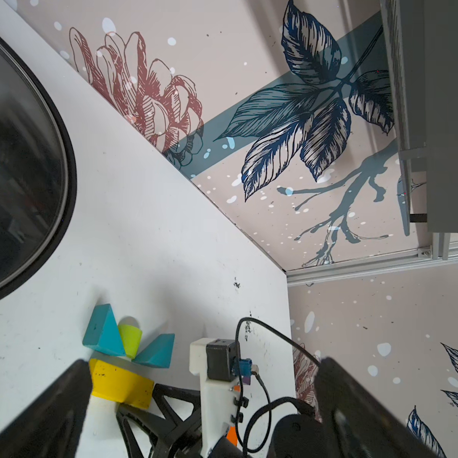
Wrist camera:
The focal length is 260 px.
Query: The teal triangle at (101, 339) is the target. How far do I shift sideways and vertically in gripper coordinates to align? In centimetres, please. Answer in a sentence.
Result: The gripper should go 10.5 cm to the left and 13.3 cm down.
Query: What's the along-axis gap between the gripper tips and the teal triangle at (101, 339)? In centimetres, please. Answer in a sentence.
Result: Moving straight along its axis, the tool tip reaches the level of the teal triangle at (101, 339) after 12.5 cm.
